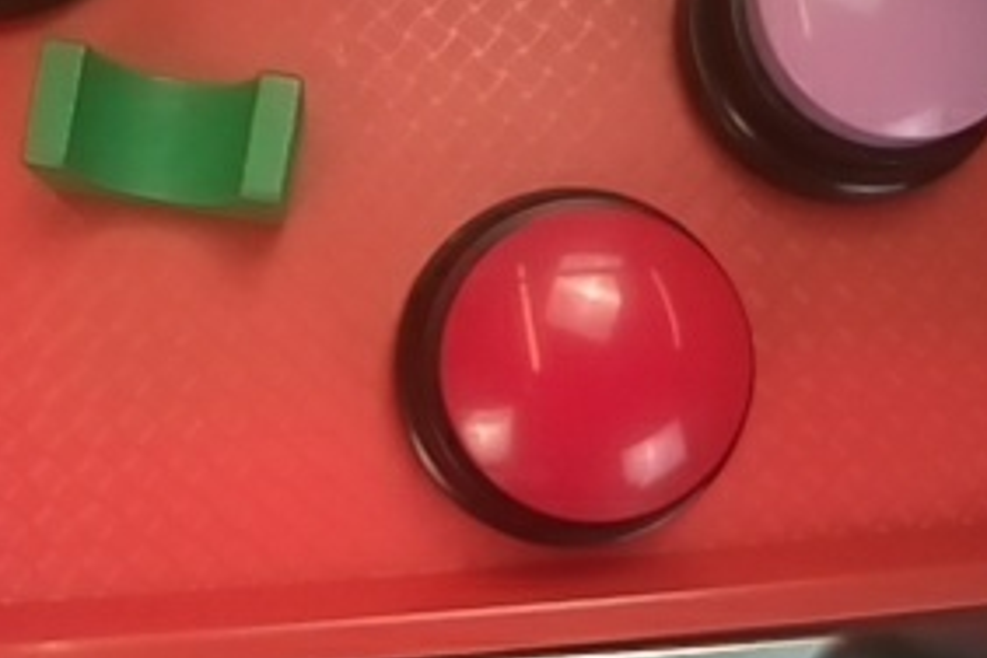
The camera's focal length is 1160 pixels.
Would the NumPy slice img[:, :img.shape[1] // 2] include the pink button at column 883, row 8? no
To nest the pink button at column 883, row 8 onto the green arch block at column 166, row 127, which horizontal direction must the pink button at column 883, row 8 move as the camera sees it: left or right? left
